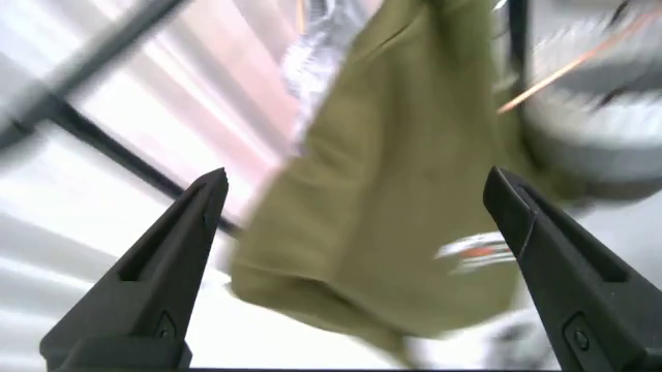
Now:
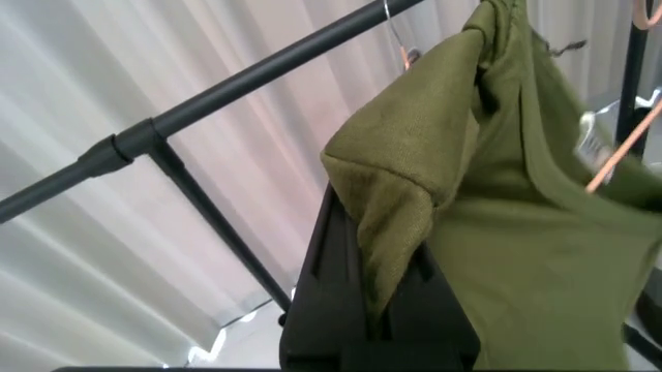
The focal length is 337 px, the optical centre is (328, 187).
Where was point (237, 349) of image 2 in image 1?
[219, 300]
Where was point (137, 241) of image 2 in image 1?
[79, 230]
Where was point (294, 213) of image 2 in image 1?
[235, 160]
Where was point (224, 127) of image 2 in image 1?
[130, 85]
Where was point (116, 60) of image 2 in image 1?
out of view
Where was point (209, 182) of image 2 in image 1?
[136, 150]
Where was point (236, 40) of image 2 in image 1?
out of view
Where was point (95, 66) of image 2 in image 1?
out of view
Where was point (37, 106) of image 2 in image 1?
out of view
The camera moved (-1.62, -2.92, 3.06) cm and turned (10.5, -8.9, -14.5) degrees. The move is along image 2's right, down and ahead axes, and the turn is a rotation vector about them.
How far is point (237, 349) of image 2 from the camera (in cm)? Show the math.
Same point in image 1: (219, 300)
Lens distortion: small
With the camera's turn undone = (219, 300) rotated by (-10.5, 8.9, 14.5) degrees = (235, 340)
Parallax in y = 340 - 349 = -9 px, too small to triangulate
Depth by eye ~ 148.9 cm
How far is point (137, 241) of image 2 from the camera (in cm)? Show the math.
Same point in image 1: (79, 230)
Lens distortion: small
With the camera's turn undone = (79, 230) rotated by (-10.5, 8.9, 14.5) degrees = (137, 233)
Parallax in y = 233 - 241 = -8 px, too small to triangulate
Depth by eye ~ 122.6 cm
